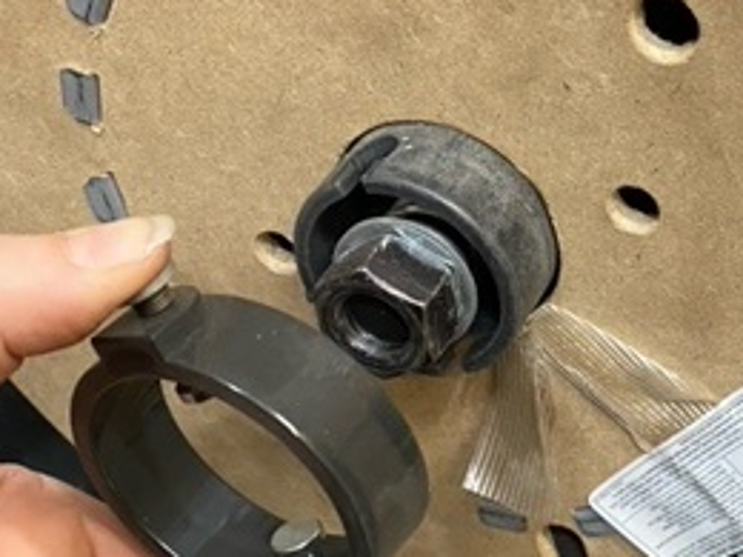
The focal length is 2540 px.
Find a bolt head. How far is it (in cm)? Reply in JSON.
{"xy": [395, 298], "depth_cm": 46.4}
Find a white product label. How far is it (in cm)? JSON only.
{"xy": [732, 489], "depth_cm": 51.5}
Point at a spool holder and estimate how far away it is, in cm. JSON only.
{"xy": [278, 407], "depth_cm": 46.0}
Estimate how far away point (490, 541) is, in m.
0.560
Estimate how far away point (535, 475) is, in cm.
53.6
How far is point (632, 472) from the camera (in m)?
0.523
